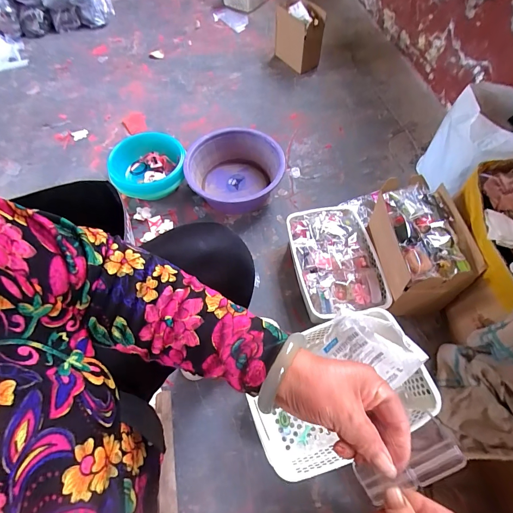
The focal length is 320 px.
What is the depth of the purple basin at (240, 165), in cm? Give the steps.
Endpoints: (183, 170), (285, 170)
True span ≈ 30.7 cm
Span in the image = 285 - 183 = 102 px
Distance = focal length × true span / span in the image = 320 × 30.7 / 102 = 96.3 cm
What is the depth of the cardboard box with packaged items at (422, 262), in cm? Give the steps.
Endpoints: (393, 178), (429, 314)
True span ≈ 32.4 cm
Span in the image = √((429 - 393)² + (314 - 178)²) = 141 px
Distance = focal length × true span / span in the image = 320 × 32.4 / 141 = 73.5 cm
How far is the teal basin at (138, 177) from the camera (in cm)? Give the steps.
Endpoints: (106, 166), (183, 166)
True span ≈ 24.1 cm
Span in the image = 183 - 106 = 77 px
Distance = focal length × true span / span in the image = 320 × 24.1 / 77 = 100.2 cm
